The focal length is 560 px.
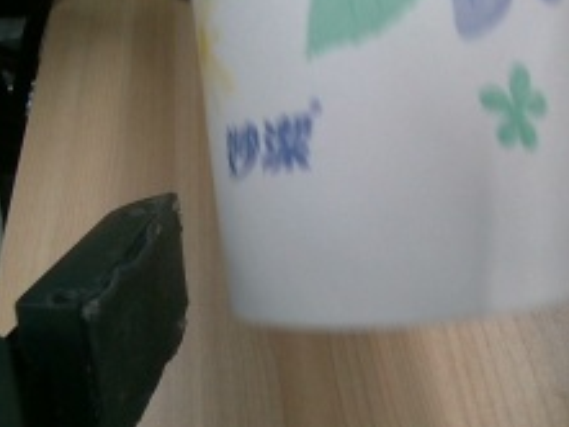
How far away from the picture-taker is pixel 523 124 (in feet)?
0.251

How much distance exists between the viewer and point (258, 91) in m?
0.082

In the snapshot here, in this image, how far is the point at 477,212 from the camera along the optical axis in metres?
0.077

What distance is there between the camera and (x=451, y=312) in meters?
0.078

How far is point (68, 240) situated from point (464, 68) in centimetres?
22.5

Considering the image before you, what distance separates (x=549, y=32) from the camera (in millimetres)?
63

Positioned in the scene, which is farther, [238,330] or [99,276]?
[238,330]

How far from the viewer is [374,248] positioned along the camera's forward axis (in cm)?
7.9

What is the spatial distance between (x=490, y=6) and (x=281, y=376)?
0.531 feet

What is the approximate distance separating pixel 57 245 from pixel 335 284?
0.666 feet

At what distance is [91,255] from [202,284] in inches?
5.82

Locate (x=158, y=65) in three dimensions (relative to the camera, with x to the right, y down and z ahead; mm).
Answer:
(-67, -80, 307)

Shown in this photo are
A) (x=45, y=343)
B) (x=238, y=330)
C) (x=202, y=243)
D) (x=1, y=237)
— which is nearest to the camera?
(x=45, y=343)

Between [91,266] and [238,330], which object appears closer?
[91,266]

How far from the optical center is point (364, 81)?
6.9 cm

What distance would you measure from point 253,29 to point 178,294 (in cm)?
4.5

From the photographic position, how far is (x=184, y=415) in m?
0.200

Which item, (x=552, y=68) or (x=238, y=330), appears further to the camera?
(x=238, y=330)

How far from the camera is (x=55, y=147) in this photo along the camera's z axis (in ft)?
0.947

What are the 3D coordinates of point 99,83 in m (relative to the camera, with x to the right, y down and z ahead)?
(-0.099, -0.070, 0.309)

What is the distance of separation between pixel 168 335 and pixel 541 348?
0.142 m

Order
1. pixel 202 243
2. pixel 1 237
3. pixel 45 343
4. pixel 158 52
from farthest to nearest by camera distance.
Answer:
pixel 158 52
pixel 1 237
pixel 202 243
pixel 45 343

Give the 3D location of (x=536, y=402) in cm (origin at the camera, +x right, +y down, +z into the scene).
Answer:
(8.1, 6.1, 17.5)
